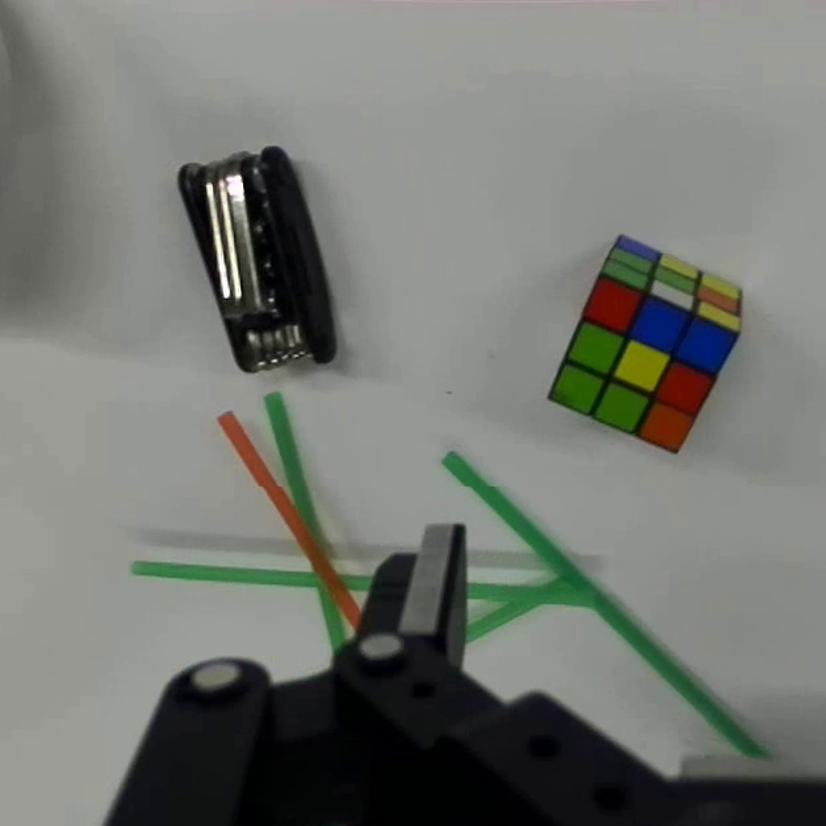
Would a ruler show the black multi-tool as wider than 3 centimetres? yep
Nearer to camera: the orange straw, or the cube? The cube is closest.
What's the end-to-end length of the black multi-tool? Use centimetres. It's about 8.6 centimetres long.
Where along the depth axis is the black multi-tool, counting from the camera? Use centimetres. It's roughly 36.6 centimetres from the lens.
